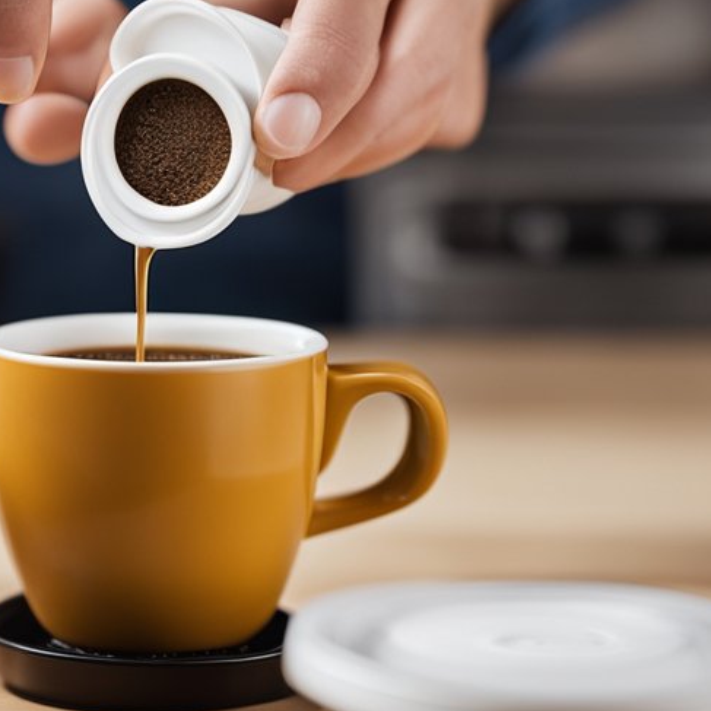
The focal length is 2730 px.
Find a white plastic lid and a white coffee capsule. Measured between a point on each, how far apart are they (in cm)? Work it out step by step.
White plastic lid: at (540, 663), depth ≈ 43.7 cm
White coffee capsule: at (206, 69), depth ≈ 57.1 cm
Gap across the image ≈ 11.6 cm
Depth gap = 57.1 − 43.7 = 13.4 cm
Straight-line distance = √(gap across the image² + depth gap²) = √(11.6² + 13.4²) = 17.7 cm
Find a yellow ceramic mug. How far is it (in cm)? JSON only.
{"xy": [178, 470], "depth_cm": 54.5}
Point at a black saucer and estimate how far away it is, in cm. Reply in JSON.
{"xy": [130, 670], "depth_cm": 54.2}
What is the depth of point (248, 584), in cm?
55.7
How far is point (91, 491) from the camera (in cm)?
55.0
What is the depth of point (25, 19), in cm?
60.0
